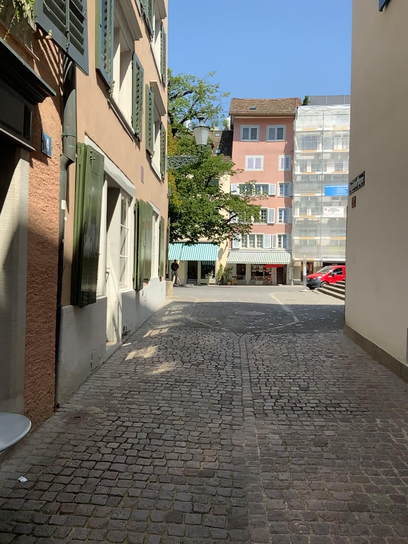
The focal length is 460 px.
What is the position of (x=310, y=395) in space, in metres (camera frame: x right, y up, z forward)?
(1.02, -1.20, 4.38)

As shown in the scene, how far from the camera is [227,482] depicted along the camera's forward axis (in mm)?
2770

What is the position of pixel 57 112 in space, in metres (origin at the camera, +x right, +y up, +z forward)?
(-1.19, 1.27, 3.67)

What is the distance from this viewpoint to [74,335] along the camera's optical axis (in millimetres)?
4500

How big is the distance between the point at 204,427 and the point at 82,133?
10.1ft

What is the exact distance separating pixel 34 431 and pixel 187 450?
1165 mm

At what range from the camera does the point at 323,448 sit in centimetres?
324

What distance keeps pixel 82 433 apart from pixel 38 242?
4.82ft

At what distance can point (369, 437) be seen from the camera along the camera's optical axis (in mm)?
3414

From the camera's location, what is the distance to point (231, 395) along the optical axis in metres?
4.37

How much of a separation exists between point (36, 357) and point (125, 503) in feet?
4.65

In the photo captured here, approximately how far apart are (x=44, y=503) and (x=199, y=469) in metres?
0.95

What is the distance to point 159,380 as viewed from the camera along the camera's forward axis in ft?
15.7

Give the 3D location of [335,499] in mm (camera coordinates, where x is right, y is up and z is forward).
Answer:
(743, -1299, 2582)

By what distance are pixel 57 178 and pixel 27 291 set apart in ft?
3.28

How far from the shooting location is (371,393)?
4457 millimetres

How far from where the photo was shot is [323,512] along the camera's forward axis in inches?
96.7

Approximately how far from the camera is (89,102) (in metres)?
4.97
